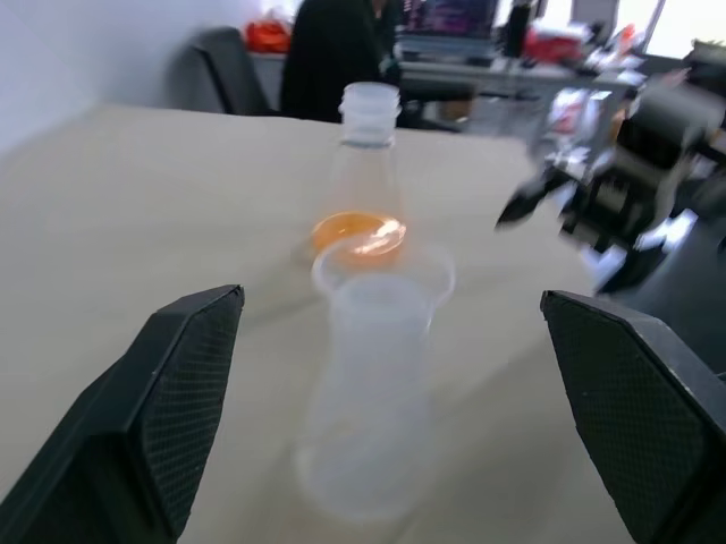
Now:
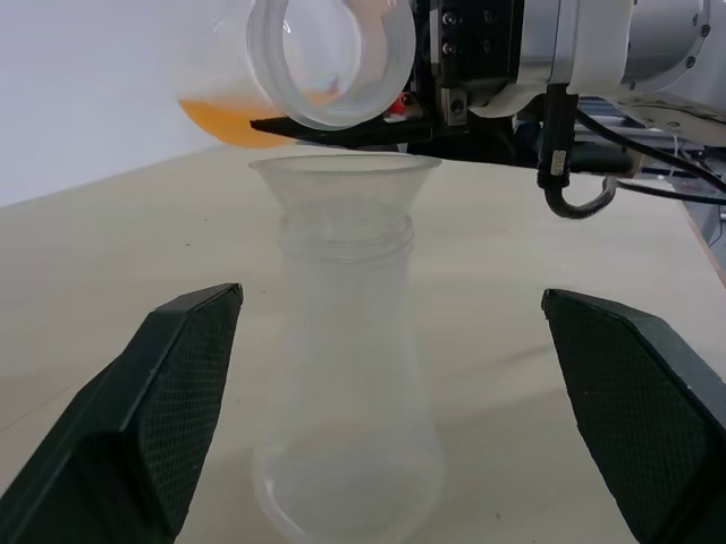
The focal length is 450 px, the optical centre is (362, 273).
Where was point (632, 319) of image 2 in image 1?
on the gripper
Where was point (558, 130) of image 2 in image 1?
moved
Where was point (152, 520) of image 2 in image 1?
on the gripper
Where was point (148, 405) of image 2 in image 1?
on the gripper
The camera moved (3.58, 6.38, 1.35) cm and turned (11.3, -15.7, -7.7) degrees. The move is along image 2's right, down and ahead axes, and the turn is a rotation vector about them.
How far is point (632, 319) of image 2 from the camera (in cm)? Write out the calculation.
Same point in image 1: it moves with the camera, so can't triangulate
Estimated depth ≈ 7.5 cm
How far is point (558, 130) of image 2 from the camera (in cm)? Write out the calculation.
Same point in image 1: it moved, so can't triangulate
Estimated depth ≈ 16.7 cm
